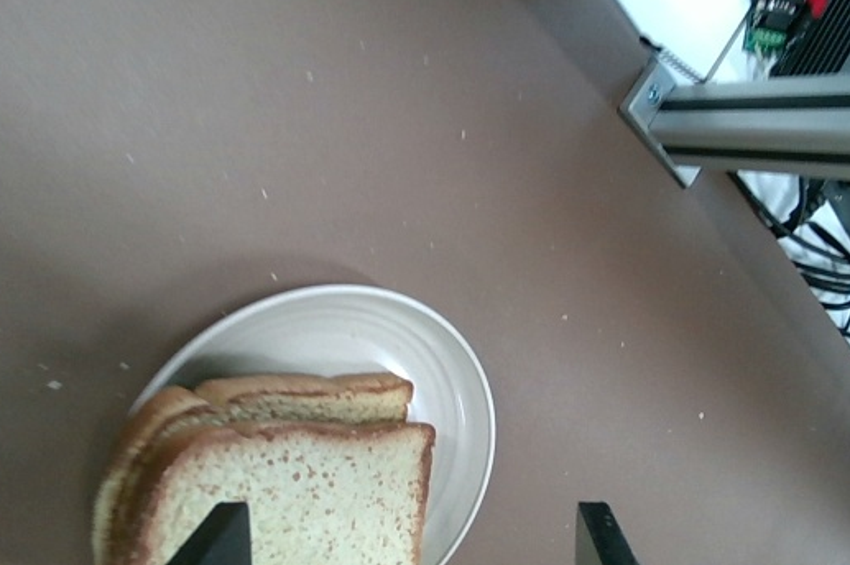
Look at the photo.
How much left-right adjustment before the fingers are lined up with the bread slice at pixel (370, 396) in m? Left 0.033m.
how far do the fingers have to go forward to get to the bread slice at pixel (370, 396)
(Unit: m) 0.165m.
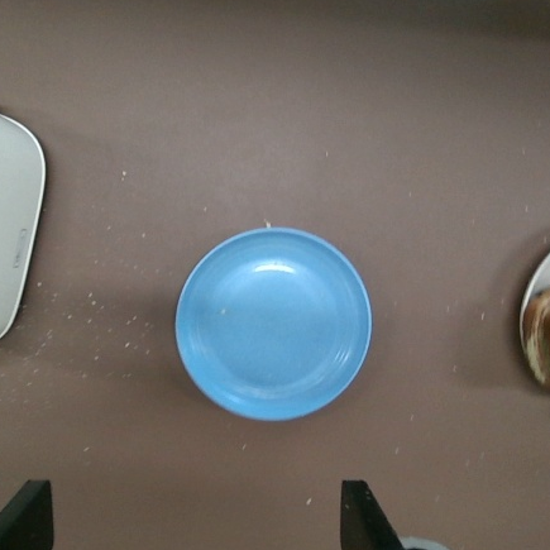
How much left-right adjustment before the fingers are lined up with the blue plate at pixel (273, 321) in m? Right 0.056m.
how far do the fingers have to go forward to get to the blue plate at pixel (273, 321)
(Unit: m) 0.354m.
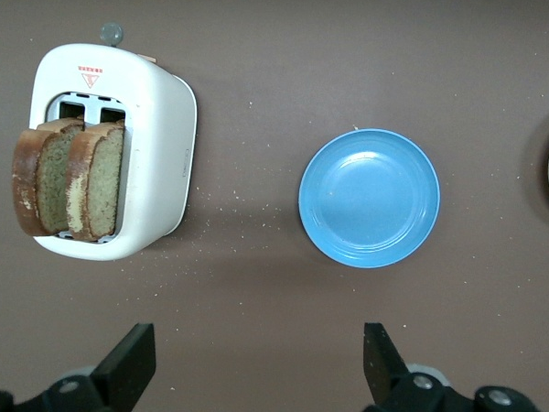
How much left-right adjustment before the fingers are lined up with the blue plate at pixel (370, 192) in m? Right 0.136m.
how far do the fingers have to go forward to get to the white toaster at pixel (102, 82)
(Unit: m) 0.196m.
